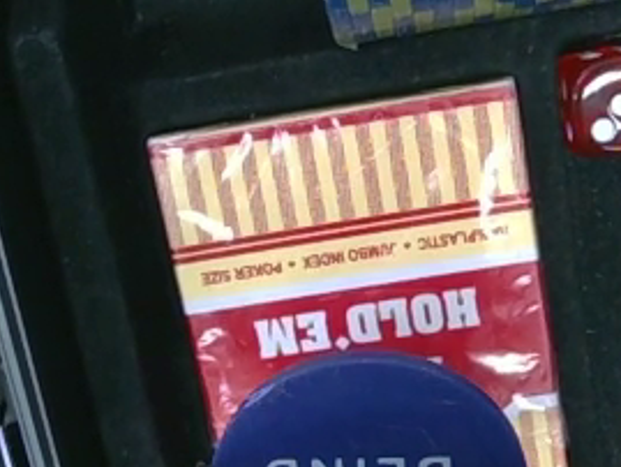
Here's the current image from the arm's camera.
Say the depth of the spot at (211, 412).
~7 inches
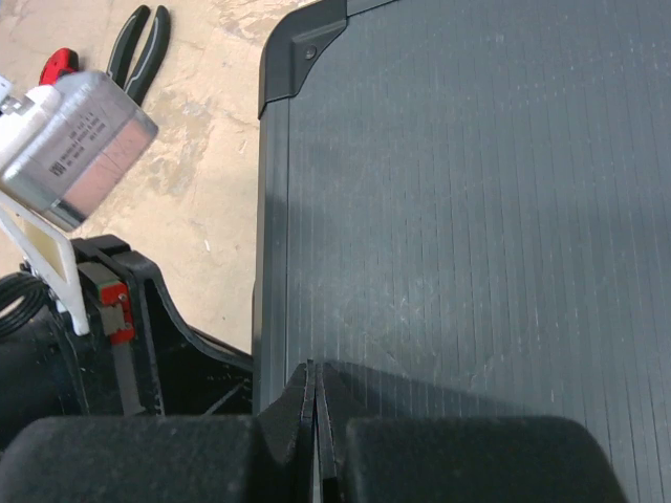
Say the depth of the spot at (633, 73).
~5 inches
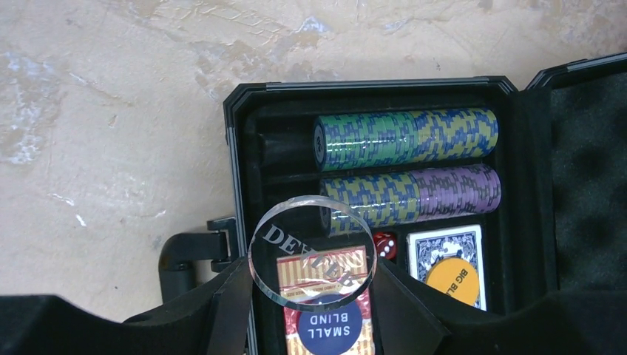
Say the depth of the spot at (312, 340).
~9 inches
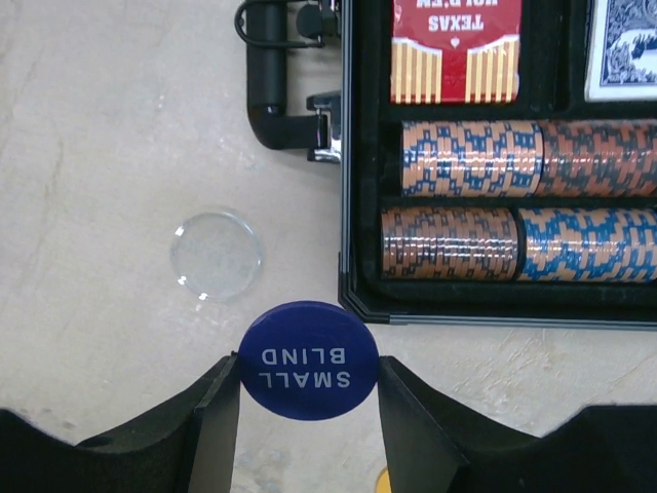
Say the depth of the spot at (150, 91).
~11 inches
